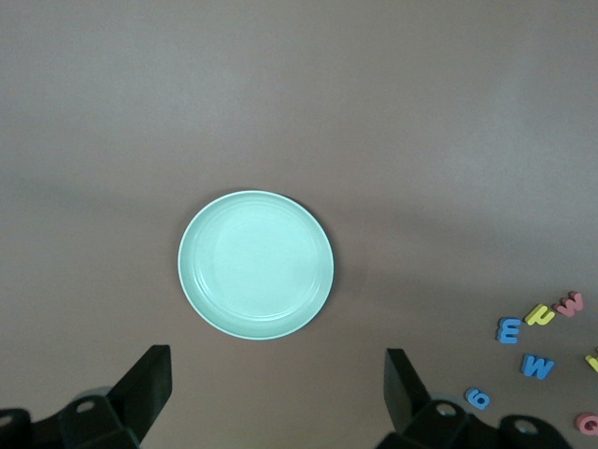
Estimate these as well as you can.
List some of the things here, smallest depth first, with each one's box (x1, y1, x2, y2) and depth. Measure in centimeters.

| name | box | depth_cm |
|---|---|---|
| turquoise plate | [178, 191, 334, 340] | 48.4 |
| red letter | [553, 291, 583, 317] | 48.9 |
| yellow letter | [525, 304, 556, 326] | 49.3 |
| blue letter | [496, 317, 521, 343] | 49.7 |
| blue letter | [520, 354, 554, 380] | 51.0 |

